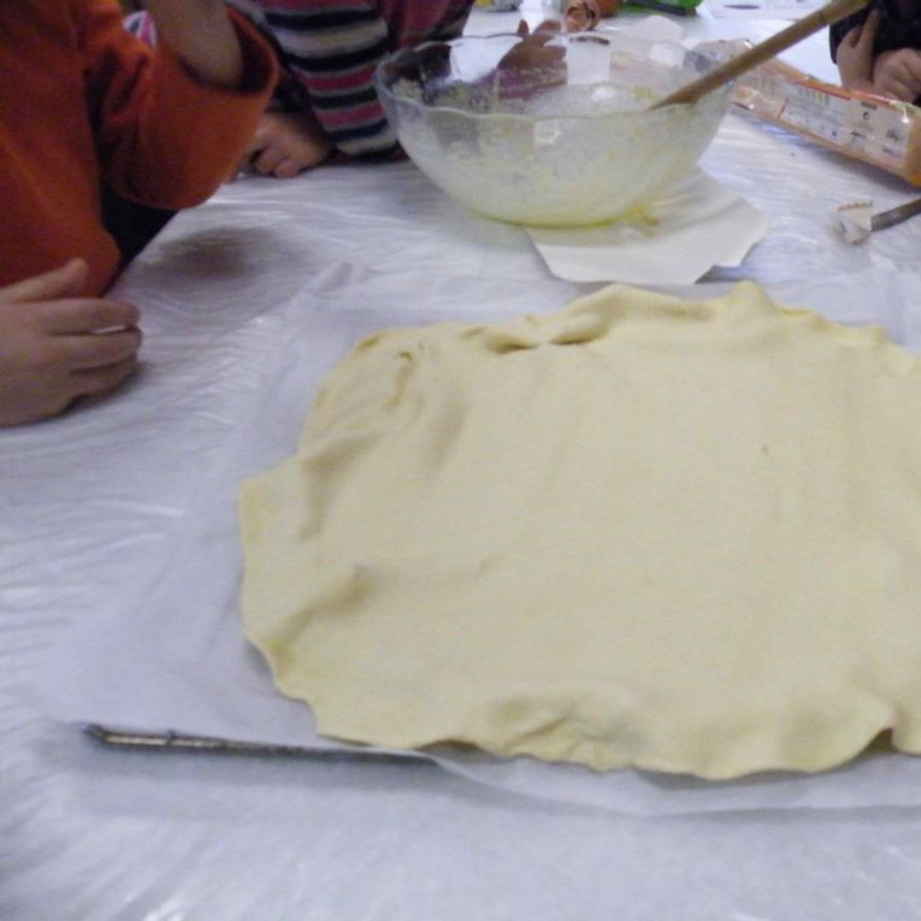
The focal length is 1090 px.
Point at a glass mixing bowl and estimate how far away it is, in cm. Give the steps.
Location: (548, 122)
Edge pixels: (385, 112), (715, 131)
Size in the image = √((715 - 385)² + (131 - 112)²) = 331 px
True size ≈ 20.9 cm
Depth = focal length × true size / size in the image = 1090 × 20.9 / 331 = 68.8 cm
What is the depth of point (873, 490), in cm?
50.2
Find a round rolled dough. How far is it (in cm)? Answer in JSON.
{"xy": [659, 541], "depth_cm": 47.3}
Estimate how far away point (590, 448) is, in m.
0.516
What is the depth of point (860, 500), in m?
0.497
